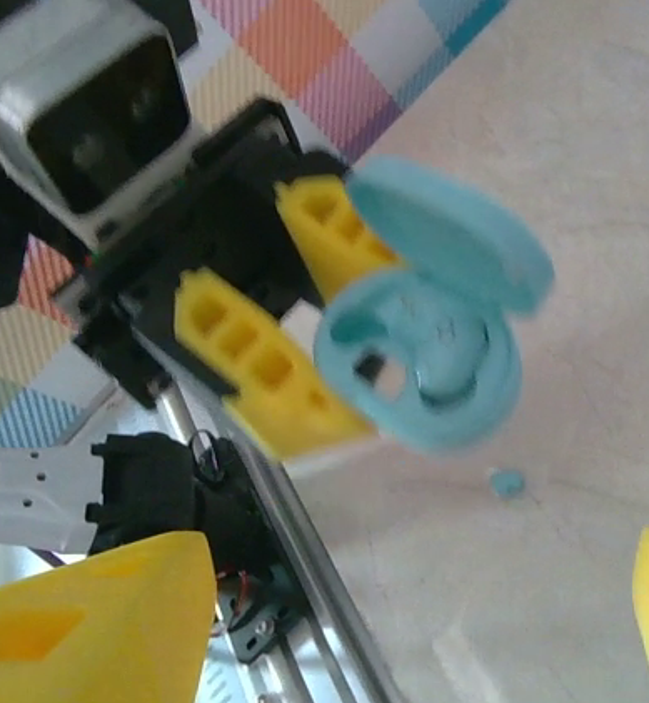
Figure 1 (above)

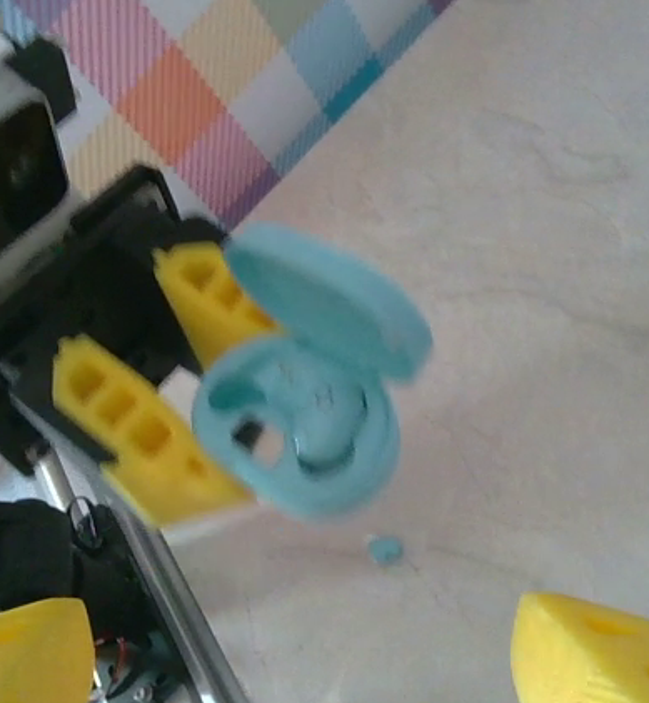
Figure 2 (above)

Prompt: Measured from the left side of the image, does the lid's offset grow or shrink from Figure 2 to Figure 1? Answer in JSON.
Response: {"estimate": "grow"}

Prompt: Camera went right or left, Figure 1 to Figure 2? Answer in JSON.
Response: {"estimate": "right"}

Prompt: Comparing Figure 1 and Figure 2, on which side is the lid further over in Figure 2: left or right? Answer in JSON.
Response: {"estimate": "left"}

